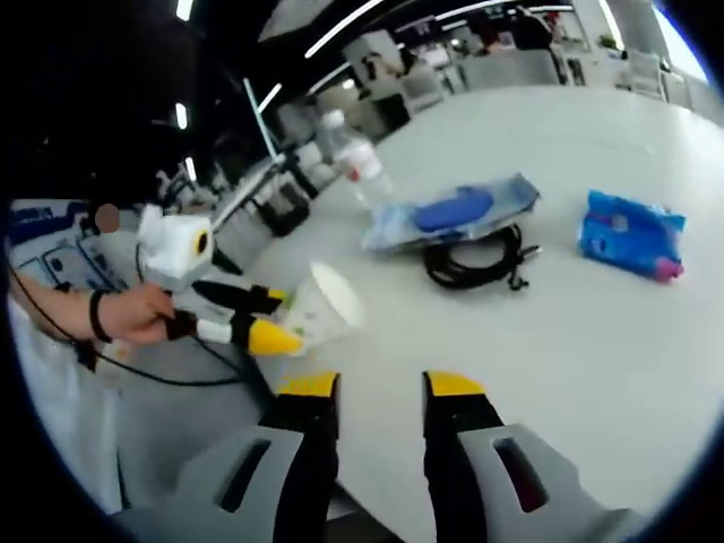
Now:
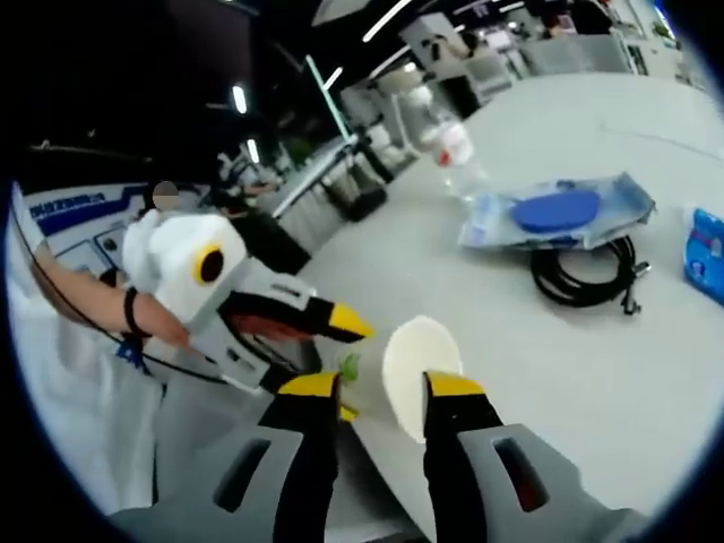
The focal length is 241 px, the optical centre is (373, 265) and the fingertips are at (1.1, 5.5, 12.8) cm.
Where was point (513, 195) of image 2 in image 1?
[415, 202]
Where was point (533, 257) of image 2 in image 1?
[426, 252]
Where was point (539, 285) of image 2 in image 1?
[431, 275]
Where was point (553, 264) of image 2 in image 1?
[445, 256]
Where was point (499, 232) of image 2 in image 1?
[398, 234]
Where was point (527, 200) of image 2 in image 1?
[426, 206]
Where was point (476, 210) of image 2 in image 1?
[381, 219]
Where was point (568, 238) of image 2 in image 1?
[454, 232]
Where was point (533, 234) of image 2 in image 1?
[427, 233]
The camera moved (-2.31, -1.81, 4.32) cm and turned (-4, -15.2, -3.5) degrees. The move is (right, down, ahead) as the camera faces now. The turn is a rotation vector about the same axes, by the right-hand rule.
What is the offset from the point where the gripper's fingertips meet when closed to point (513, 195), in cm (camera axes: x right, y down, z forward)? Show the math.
Same point in image 1: (415, 202)
Lens distortion: too large to triangulate
Estimated depth ≈ 25.6 cm
Right of the camera ≈ 17.5 cm
Down from the camera ≈ -8.8 cm
Offset = (right, down, depth) - fingertips = (17.5, -8.8, 25.6) - (1.1, 5.5, 12.8) = (16.4, -14.3, 12.8) cm
Between the fingers? no
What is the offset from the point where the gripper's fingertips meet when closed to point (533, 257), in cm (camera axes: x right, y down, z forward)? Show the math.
Same point in image 1: (426, 252)
Lens distortion: too large to triangulate
Estimated depth ≈ 18.5 cm
Right of the camera ≈ 14.6 cm
Down from the camera ≈ -0.7 cm
Offset = (right, down, depth) - fingertips = (14.6, -0.7, 18.5) - (1.1, 5.5, 12.8) = (13.5, -6.2, 5.7) cm
Between the fingers? no
